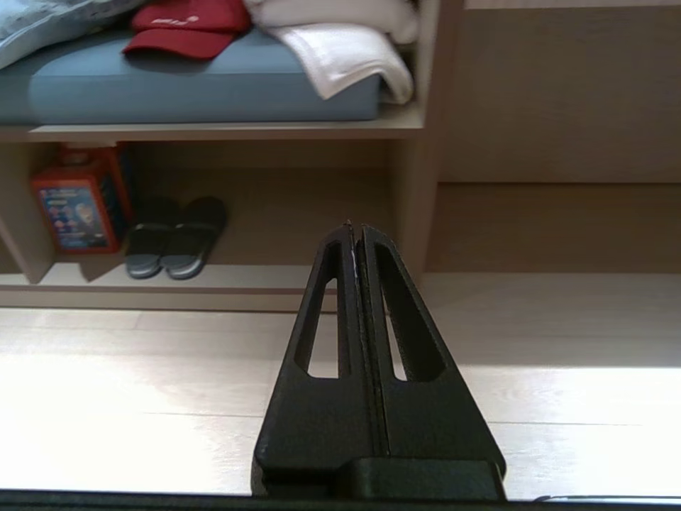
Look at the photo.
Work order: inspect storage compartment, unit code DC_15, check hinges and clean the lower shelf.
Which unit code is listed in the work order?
DC_15
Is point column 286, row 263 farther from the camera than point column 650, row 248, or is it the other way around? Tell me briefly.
Point column 650, row 248, it's more distant.
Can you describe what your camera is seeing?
Your closed black gripper points over a pale wood-look floor toward a wooden unit with a blue cushioned pad, a cap and folded fabric on top, and dark slippers and a red-orange container underneath.
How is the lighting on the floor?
Very bright, with washed-out patches
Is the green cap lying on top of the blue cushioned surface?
The cap on the blue surface is red, not green.
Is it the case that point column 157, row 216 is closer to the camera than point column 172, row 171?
Yes
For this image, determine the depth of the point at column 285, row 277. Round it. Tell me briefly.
That's 100 cm.
